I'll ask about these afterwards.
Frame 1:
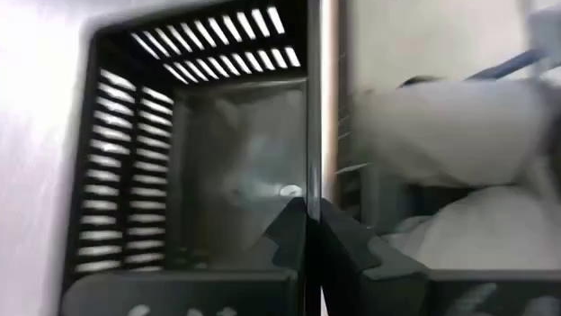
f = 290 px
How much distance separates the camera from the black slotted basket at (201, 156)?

0.204 m

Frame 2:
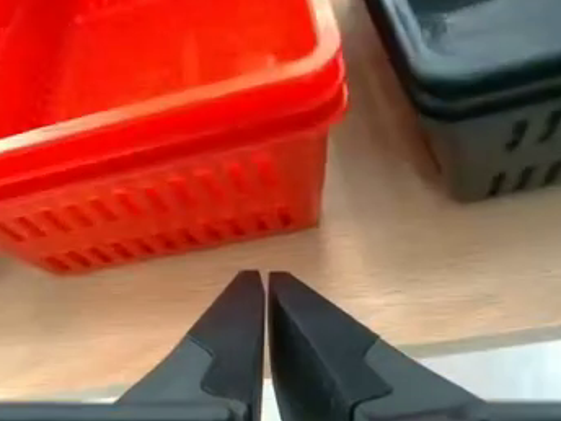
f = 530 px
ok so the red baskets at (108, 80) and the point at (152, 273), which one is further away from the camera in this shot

the red baskets at (108, 80)

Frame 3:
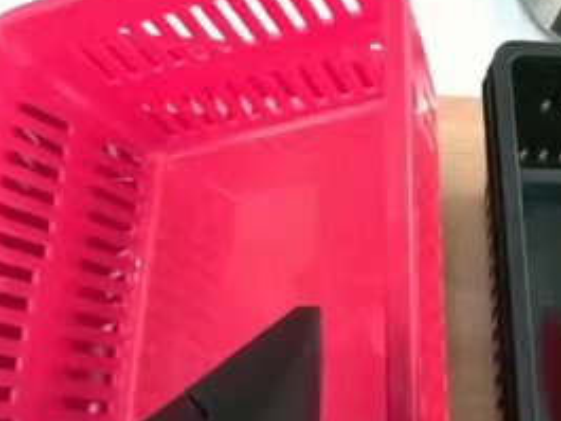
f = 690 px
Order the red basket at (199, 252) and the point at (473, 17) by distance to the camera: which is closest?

the red basket at (199, 252)

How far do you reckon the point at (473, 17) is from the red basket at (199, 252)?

0.304 m

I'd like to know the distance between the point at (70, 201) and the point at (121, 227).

0.020 m

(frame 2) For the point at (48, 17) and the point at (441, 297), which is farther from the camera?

the point at (48, 17)

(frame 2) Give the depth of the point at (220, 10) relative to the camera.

0.216 m

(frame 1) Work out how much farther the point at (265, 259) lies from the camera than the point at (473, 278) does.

0.027 m

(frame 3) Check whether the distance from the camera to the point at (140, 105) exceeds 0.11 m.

yes

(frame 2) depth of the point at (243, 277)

0.101 m

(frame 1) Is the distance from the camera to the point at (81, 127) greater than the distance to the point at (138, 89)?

no

